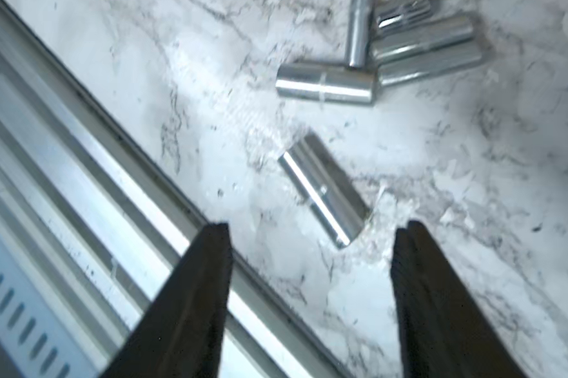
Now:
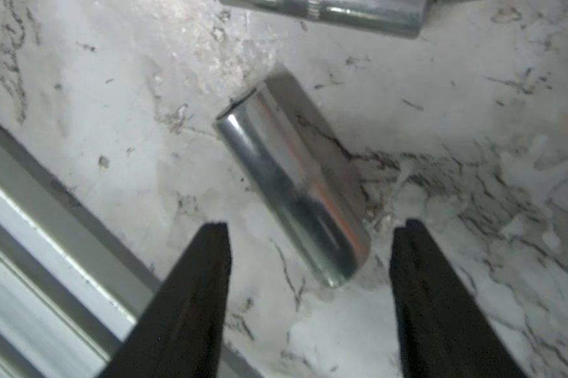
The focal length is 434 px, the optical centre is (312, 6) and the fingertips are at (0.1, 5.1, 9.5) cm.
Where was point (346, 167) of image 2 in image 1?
[350, 186]
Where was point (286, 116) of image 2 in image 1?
[316, 158]
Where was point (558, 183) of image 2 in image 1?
[467, 187]
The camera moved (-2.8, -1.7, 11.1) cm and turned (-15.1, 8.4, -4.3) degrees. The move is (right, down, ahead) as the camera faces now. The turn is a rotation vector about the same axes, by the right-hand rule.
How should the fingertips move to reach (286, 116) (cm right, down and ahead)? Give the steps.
In image 1: (316, 158)
Lens distortion: small, but non-square pixels can throw off triangulation
Estimated depth ≈ 11.2 cm
Right of the camera = (x - centre x) · depth / focal length = (286 - 312) · 11.2 / 434 = -0.7 cm
Down from the camera = (y - centre y) · depth / focal length = (116 - 6) · 11.2 / 434 = 2.8 cm
From the fingertips = (right, down, depth) - fingertips = (-0.7, 2.8, 11.2) - (0.1, 5.1, 9.5) = (-0.8, -2.3, 1.7) cm
Between the fingers? no
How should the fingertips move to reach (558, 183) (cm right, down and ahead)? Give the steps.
In image 1: (467, 187)
Lens distortion: small
Corrected for the turn = (467, 187) rotated by (15.1, -8.4, 4.3) degrees = (382, 67)
Parallax in x = 382 - 558 = -176 px
Pixels from centre = 382 - 312 = 70 px
Depth = (focal length · move right - pixels from centre · move ahead) / parallax = (434 · (-2.8) - 70 · 11.1) / (-176) = (-1215.2 - 777) / (-176) = -1992.2 / (-176) = 11.3 cm
Right of the camera ≈ 6.4 cm
Down from the camera ≈ 4.4 cm
From the fingertips = (right, down, depth) - fingertips = (6.4, 4.4, 11.3) - (0.1, 5.1, 9.5) = (6.3, -0.7, 1.8) cm
Between the fingers? no
